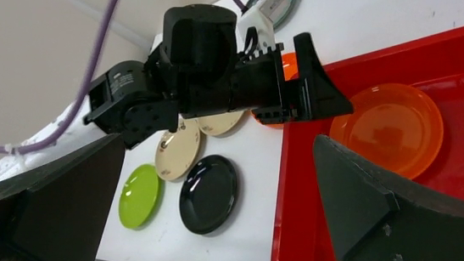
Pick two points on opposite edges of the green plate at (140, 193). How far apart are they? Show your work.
Real size ≈ 14.9 cm
Edges: (129, 227), (150, 164)
Apparent size = √((150 − 129)² + (227 − 164)²) = 66 px
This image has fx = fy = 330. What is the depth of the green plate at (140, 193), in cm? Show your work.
Distance from the camera = focal length × real size / apparent size = 330 × 14.9 / 66 = 74.5 cm
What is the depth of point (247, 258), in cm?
53.0
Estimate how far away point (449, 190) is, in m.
0.39
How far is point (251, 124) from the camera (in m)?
0.65
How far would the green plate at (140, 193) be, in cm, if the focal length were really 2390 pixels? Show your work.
Distance from the camera = focal length × real size / apparent size = 2390 × 14.9 / 66 = 539.6 cm
